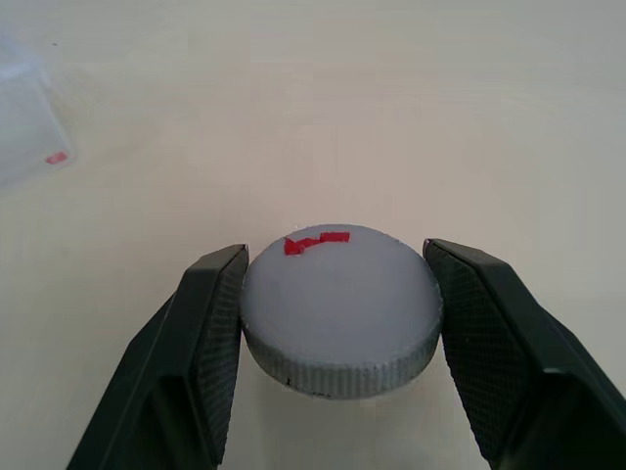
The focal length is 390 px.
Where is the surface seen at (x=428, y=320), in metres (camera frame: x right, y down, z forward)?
(0.025, 0.018, 0.079)

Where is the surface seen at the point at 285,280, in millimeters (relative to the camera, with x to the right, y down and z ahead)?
(-5, 10, 87)

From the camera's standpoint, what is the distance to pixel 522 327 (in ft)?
0.198

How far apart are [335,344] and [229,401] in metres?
0.024

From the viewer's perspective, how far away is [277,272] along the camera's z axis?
9.0cm

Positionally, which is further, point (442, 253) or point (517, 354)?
point (442, 253)

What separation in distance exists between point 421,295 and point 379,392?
2.3 cm

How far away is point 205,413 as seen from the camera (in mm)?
62

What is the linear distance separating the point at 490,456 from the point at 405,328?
0.085 feet

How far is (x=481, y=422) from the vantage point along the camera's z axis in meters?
0.069

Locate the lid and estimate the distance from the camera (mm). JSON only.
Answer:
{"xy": [339, 305], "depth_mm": 80}

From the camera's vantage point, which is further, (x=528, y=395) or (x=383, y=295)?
(x=383, y=295)

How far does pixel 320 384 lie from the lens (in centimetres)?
7.1

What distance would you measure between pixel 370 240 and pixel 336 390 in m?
0.039

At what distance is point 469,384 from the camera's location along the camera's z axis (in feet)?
0.244

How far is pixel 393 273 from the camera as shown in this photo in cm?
8.8

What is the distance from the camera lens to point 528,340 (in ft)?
0.194
